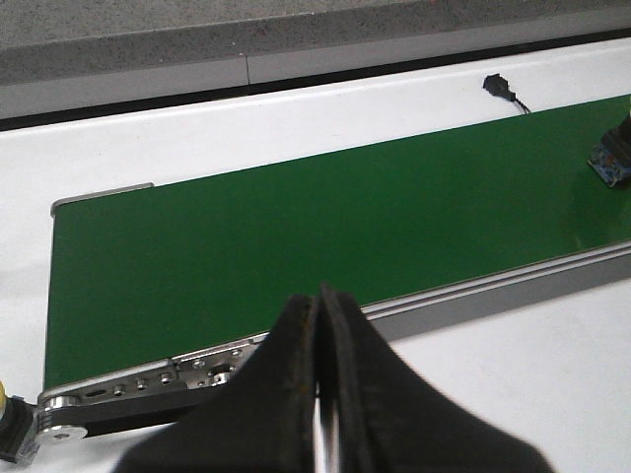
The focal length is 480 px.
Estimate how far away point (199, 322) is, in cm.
32.0
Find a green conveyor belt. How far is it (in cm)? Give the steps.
Pixel: (175, 268)
Endpoints: (50, 297), (584, 161)
Span in the image = sqrt((584 - 50)^2 + (297 - 161)^2) = 551 px
True span ≈ 42.8 cm
Depth = focal length * true span / span in the image = 480 * 42.8 / 551 = 37.3 cm
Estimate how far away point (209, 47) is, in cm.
51.1
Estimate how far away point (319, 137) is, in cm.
52.8
